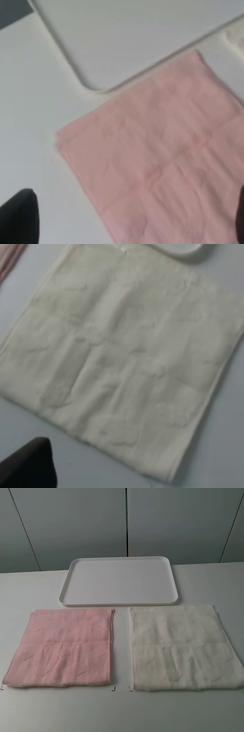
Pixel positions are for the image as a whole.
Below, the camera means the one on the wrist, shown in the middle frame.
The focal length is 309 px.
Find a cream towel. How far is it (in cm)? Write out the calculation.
Location: (127, 366)
Opposite edges: (32, 299), (212, 395)
Apparent size = sqrt((212 - 32)**2 + (395 - 299)**2) = 204 px
Physical size ~ 25.4 cm
Depth = focal length * physical size / apparent size = 309 * 25.4 / 204 = 38.5 cm
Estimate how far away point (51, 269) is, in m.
0.40
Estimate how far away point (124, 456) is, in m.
0.36
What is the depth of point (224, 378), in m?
0.39
